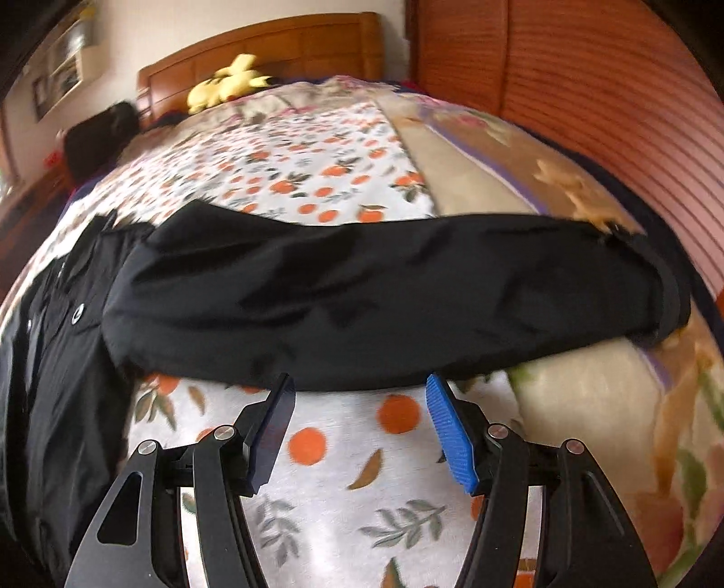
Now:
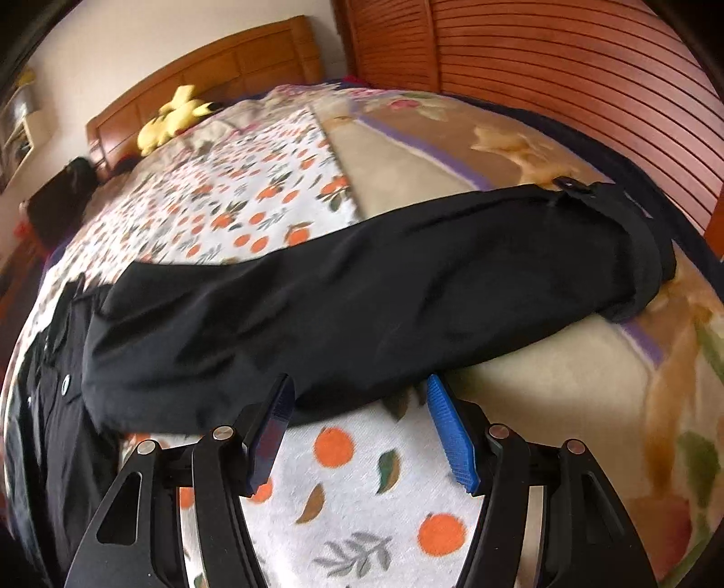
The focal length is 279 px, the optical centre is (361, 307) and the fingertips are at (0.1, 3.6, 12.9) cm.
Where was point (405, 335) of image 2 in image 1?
[482, 322]
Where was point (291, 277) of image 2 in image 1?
[372, 250]
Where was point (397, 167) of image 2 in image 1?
[468, 177]
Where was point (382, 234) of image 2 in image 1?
[462, 231]
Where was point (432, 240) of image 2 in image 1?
[508, 246]
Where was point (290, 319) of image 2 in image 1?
[370, 287]
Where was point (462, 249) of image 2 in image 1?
[533, 259]
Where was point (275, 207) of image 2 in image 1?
[344, 186]
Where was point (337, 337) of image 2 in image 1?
[420, 310]
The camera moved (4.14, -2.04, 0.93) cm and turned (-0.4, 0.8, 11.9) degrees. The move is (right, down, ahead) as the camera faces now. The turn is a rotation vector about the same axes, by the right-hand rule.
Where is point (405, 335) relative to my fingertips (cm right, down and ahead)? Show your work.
Same point in image 1: (482, 322)
Lens distortion: too large to triangulate
Estimated depth ≈ 13.0 cm
Right of the camera = (x - centre x) * depth / focal length = (405 - 361) * 13.0 / 279 = 2.1 cm
Down from the camera = (y - centre y) * depth / focal length = (335 - 307) * 13.0 / 279 = 1.3 cm
Offset = (right, down, depth) - fingertips = (2.1, 1.3, 13.0) - (0.1, 3.6, 12.9) = (2.0, -2.3, 0.1) cm
Between the fingers? no
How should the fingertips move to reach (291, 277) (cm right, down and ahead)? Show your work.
Same point in image 1: (372, 250)
Lens distortion: small
Corrected for the turn = (372, 250) rotated by (0.4, -0.8, -11.9) degrees = (356, 247)
Disparity in x = 356 - 291 = 65 px
Pixels from centre = 356 - 361 = -5 px
Depth = (focal length * move right - pixels from centre * move ahead) / disparity = (279 * 4.14 - (-5) * 0.93) / 65 = (1155.06 - (-4.65)) / 65 = 1159.71 / 65 = 17.8 cm
Right of the camera = (x - centre x) * depth / focal length = (291 - 361) * 17.8 / 279 = -4.5 cm
Down from the camera = (y - centre y) * depth / focal length = (277 - 307) * 17.8 / 279 = -1.9 cm
Offset = (right, down, depth) - fingertips = (-4.5, -1.9, 17.8) - (0.1, 3.6, 12.9) = (-4.6, -5.5, 4.9) cm
Between the fingers? no
